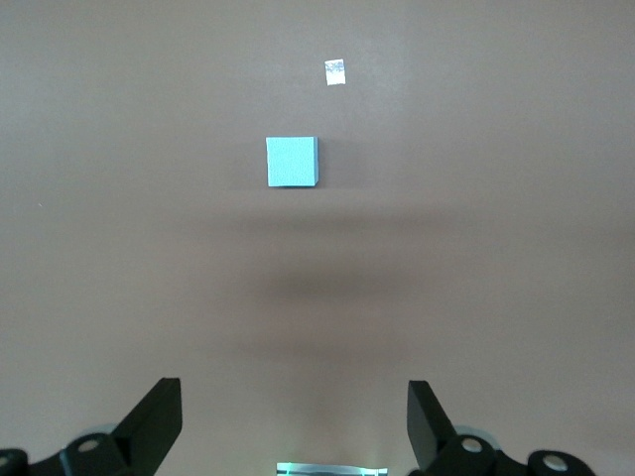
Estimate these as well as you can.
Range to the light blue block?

~480 millimeters

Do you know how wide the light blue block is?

~64 millimeters

